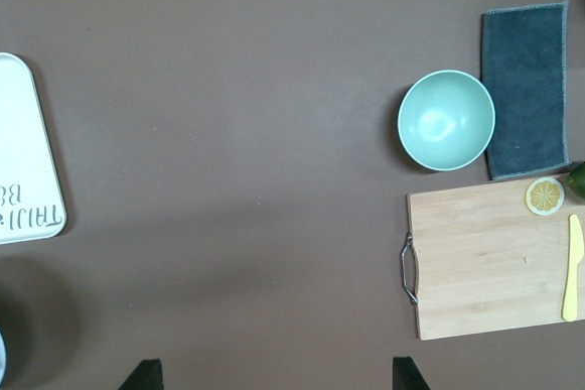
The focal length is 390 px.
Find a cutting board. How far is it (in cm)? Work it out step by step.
Pixel: (493, 258)
Endpoints: (510, 181), (527, 326)
Apparent size = √((527 − 510)² + (326 − 181)²) = 146 px
Real size ≈ 23.6 cm
Distance = focal length × real size ÷ apparent size = 390 × 23.6 ÷ 146 = 63.0 cm
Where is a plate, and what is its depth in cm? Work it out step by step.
Pixel: (21, 200)
Endpoints: (22, 60), (22, 240)
Apparent size = 240 − 60 = 180 px
Real size ≈ 26.1 cm
Distance = focal length × real size ÷ apparent size = 390 × 26.1 ÷ 180 = 56.5 cm
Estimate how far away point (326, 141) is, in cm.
57.8
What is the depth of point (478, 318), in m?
0.619
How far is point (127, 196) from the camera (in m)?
0.586
